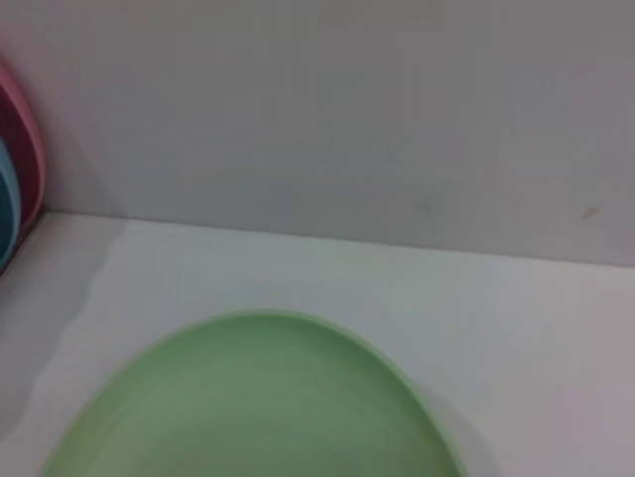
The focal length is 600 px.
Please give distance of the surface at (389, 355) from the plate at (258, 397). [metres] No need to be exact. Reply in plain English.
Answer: It comes to 0.07 metres.
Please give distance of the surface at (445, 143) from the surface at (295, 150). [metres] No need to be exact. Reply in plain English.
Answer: It comes to 0.09 metres.
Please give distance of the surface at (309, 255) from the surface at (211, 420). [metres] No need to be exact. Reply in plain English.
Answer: It comes to 0.13 metres.
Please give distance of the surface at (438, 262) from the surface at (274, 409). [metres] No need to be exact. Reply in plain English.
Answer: It comes to 0.14 metres.
